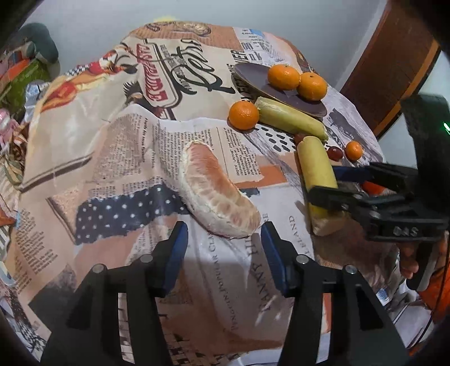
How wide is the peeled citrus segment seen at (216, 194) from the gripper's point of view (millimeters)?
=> 38 mm, roughly.
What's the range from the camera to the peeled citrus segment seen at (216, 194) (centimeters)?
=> Around 12.2 cm.
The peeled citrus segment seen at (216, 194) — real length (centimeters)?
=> Somewhere around 7.9 cm.
